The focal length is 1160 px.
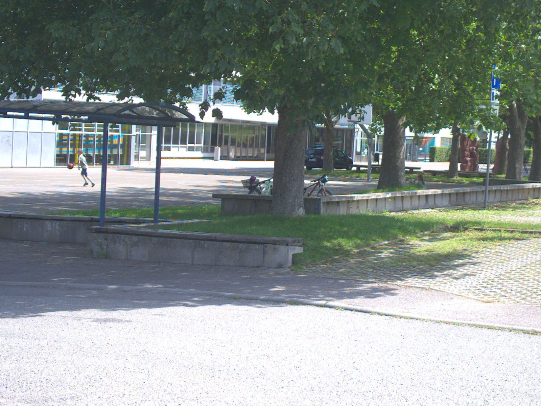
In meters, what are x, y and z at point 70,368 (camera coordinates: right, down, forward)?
(-1.62, 1.32, 9.37)

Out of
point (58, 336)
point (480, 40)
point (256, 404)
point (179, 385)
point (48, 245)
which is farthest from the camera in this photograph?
point (48, 245)

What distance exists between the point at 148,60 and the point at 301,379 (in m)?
7.08

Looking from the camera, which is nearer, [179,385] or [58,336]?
[179,385]

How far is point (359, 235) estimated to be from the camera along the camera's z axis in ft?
59.7

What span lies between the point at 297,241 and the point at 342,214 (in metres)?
5.35

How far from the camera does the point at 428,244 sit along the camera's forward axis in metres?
18.6

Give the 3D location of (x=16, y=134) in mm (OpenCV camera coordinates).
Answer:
(-13103, -3487, 59919)

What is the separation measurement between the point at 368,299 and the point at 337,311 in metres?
0.62

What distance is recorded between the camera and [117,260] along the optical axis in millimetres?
17673

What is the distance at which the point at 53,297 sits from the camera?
1417cm

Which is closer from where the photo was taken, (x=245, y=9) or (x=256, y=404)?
(x=256, y=404)

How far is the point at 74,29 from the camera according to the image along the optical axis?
605 inches

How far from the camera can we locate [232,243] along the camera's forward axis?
1662 centimetres

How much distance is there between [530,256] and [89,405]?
1056 centimetres

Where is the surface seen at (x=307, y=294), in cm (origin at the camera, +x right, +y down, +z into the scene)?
(44, 108, 1381)

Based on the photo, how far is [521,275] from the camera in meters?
15.4

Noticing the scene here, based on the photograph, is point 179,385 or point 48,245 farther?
point 48,245

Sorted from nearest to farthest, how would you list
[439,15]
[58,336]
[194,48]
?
[58,336] < [194,48] < [439,15]

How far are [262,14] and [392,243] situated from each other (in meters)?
5.84

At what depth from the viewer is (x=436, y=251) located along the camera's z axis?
17.6 meters

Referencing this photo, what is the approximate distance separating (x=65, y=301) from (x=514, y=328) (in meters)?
5.40

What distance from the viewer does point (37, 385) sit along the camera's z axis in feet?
28.2
